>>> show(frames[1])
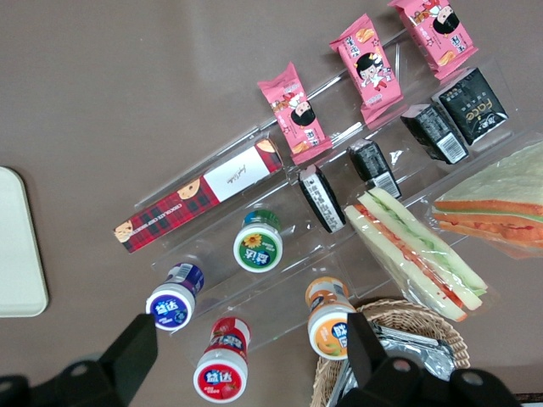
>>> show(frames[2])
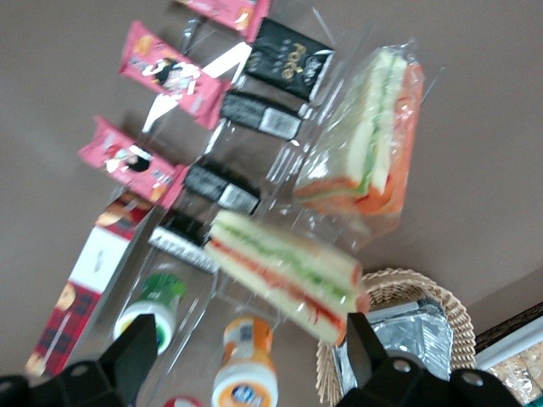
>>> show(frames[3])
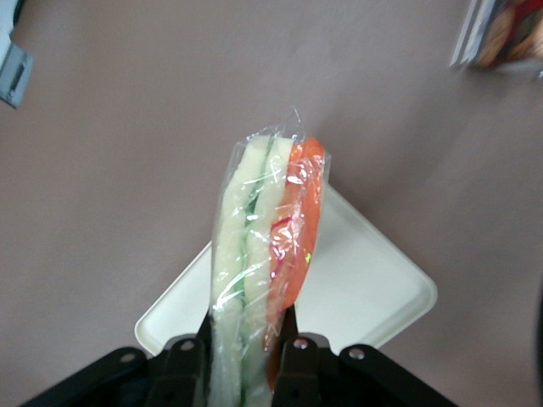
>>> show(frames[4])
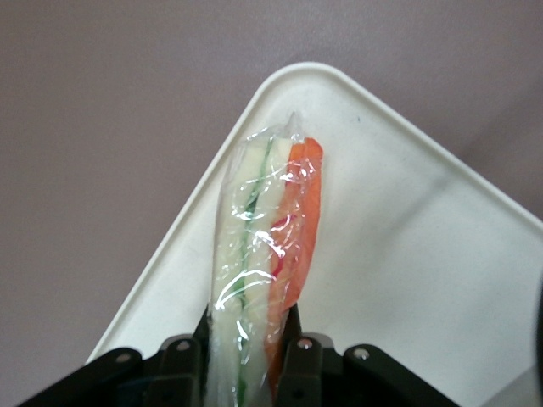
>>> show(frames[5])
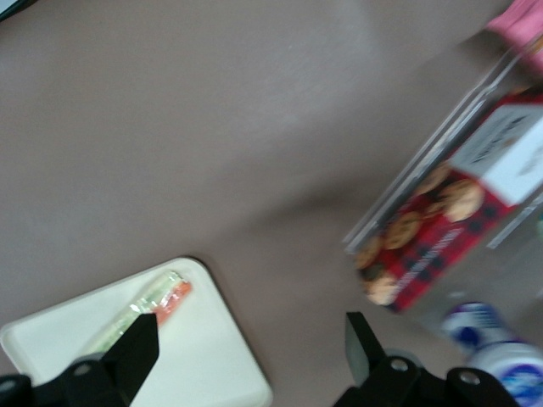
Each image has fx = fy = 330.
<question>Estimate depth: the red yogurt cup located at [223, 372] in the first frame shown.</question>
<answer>Approximately 32.9 centimetres.</answer>
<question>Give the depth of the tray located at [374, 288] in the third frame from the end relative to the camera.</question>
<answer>Approximately 42.4 centimetres.</answer>
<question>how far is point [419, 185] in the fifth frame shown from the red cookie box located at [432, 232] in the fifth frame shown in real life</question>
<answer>Approximately 8.4 centimetres.</answer>
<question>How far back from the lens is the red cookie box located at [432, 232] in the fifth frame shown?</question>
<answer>Approximately 28.8 centimetres.</answer>
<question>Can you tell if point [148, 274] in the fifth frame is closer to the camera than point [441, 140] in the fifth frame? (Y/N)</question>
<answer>N.</answer>
